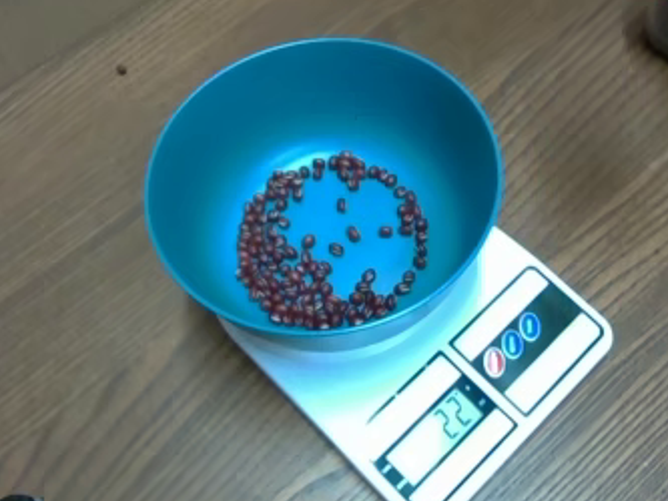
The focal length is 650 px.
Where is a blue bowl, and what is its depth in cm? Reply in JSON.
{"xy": [317, 99], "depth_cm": 35.8}
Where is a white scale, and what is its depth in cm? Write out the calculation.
Position in the image: (442, 393)
Opposite edges: (323, 434), (514, 243)
Apparent size = √((514 - 323)² + (434 - 243)²) = 270 px
Actual size ≈ 15.1 cm
Distance = focal length · actual size / apparent size = 650 · 15.1 / 270 = 36.4 cm
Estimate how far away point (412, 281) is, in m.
0.346
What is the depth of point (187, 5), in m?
0.505
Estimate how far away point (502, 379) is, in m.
0.341
